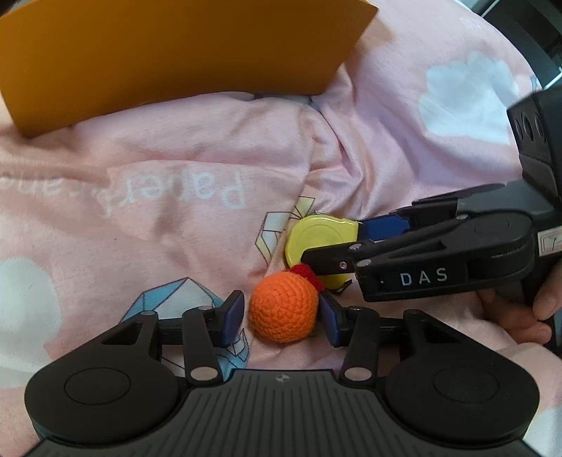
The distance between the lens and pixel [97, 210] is 4.9 inches.
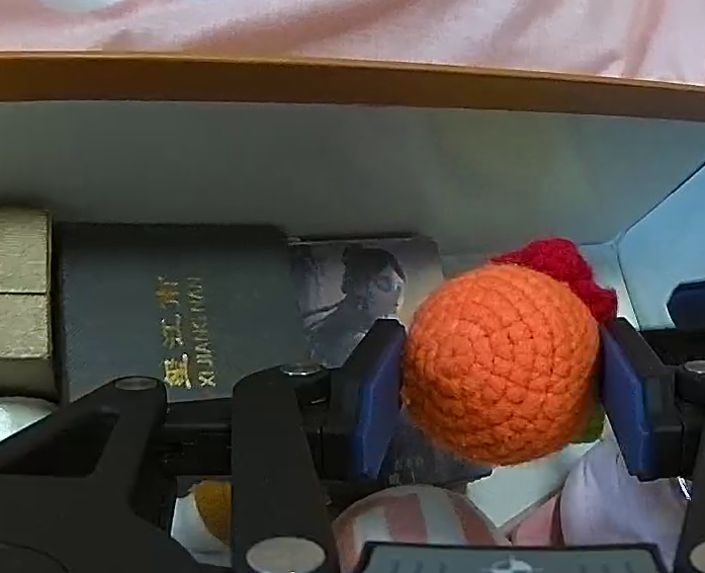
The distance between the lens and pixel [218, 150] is 7.6 inches.
